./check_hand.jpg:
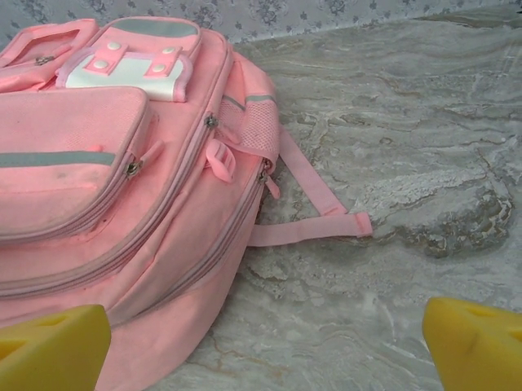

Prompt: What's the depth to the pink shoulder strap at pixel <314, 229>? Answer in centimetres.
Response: approximately 32.7 cm

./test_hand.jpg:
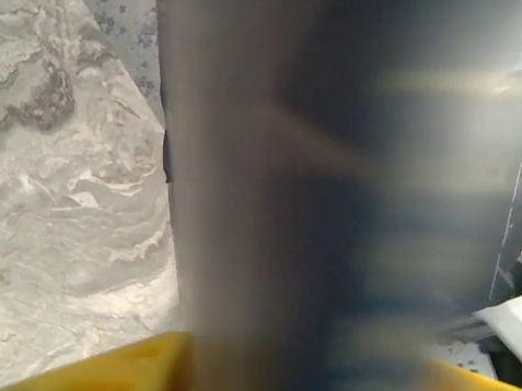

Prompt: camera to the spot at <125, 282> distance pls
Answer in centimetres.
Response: approximately 46.7 cm

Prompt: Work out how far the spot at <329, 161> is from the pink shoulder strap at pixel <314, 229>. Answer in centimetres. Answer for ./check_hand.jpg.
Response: approximately 9.6 cm

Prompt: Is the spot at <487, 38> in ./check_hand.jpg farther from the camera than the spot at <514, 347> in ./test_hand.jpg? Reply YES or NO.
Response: YES

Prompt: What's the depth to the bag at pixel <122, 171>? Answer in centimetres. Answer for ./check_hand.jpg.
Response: approximately 21.6 cm

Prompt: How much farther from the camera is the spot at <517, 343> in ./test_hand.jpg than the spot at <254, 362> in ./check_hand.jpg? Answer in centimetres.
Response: 10.7 cm

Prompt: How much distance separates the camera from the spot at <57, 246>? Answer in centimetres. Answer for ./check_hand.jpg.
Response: approximately 20.4 cm

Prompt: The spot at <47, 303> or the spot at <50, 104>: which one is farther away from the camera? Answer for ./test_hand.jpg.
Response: the spot at <50, 104>

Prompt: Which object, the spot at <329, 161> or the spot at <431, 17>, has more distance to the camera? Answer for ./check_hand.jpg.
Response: the spot at <431, 17>

